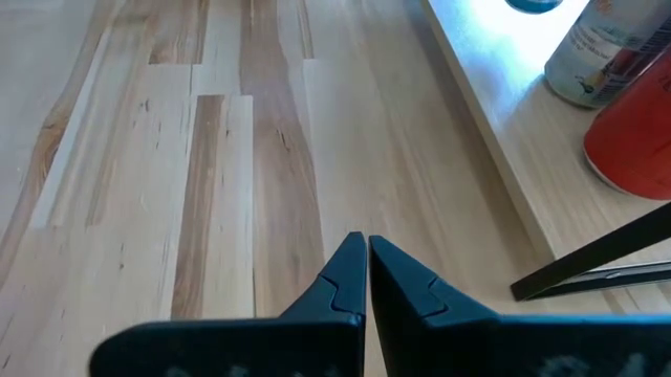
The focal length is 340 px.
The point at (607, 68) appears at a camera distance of 9 in.
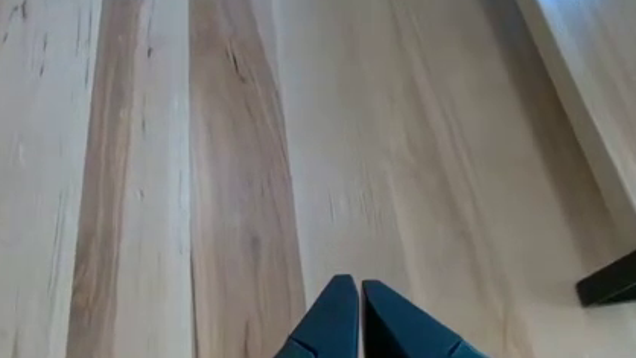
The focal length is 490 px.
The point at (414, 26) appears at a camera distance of 11 in.
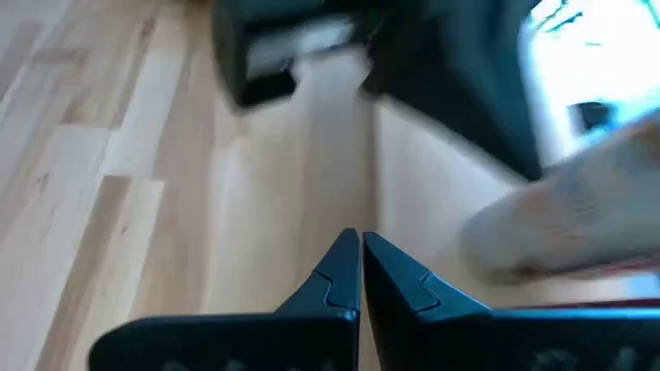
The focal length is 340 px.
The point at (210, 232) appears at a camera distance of 10 in.
